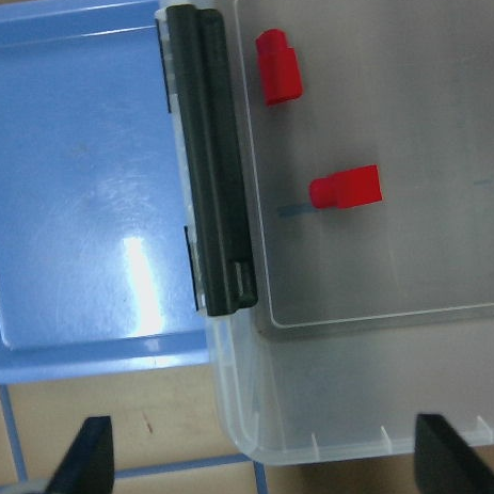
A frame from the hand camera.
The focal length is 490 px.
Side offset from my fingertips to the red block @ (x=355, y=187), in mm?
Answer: 95 millimetres right, roughly.
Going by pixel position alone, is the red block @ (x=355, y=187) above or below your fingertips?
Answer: In the picture, the red block @ (x=355, y=187) is above the fingertips.
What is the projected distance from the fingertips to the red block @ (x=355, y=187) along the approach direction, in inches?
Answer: That'd be 10.4 inches.
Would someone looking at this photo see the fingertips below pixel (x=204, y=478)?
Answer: No.
